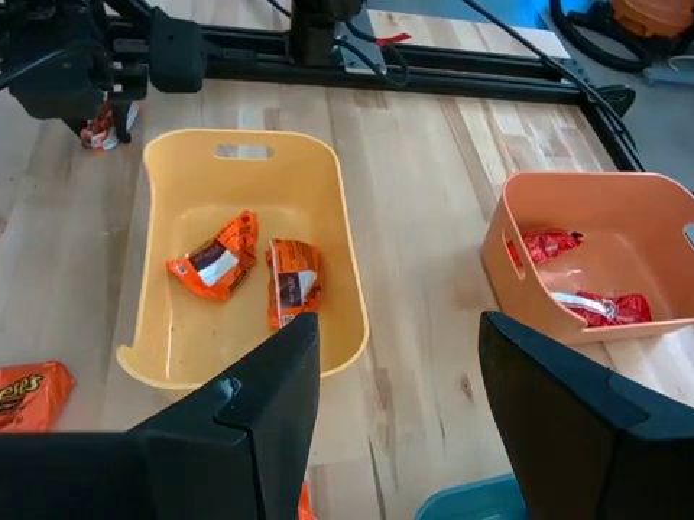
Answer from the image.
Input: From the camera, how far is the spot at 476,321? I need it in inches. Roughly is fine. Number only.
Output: 16
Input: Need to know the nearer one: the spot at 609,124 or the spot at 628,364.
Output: spot at 628,364
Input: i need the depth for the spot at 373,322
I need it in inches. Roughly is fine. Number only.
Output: 15
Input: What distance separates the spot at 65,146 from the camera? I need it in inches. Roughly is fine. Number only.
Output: 17
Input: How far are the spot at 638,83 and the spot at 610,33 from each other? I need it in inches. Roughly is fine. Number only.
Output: 15
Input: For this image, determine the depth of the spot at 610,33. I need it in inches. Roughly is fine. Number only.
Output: 97
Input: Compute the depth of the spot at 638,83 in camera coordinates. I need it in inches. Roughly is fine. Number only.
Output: 91
